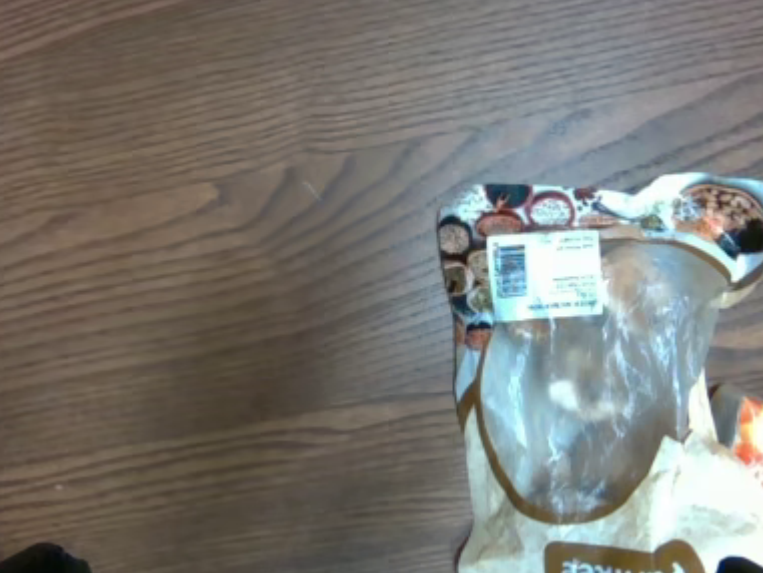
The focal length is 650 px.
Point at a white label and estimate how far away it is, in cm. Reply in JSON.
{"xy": [545, 263], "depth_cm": 28.6}
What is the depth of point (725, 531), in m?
0.28
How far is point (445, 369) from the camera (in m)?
0.32
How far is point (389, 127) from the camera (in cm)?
31.6
